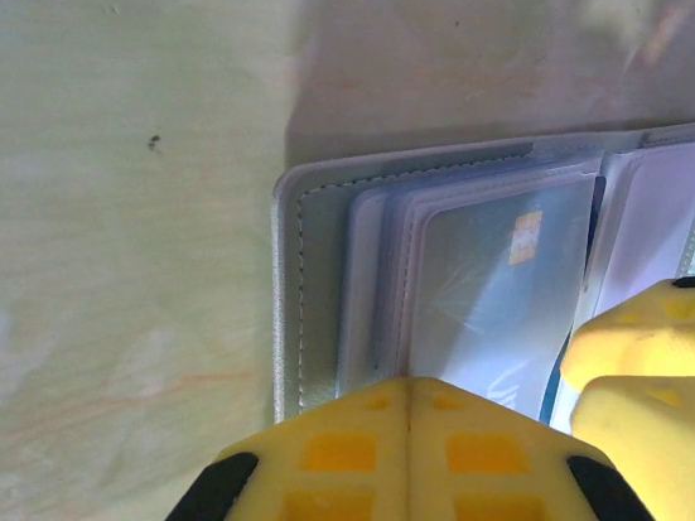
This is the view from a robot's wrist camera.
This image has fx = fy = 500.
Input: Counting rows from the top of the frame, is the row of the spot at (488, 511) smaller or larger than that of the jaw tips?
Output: The row number is larger for the spot at (488, 511).
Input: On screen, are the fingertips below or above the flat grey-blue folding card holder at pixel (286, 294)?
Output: The fingertips appear below the flat grey-blue folding card holder at pixel (286, 294) in the image.
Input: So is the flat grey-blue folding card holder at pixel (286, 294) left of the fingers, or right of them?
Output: Looks like left.
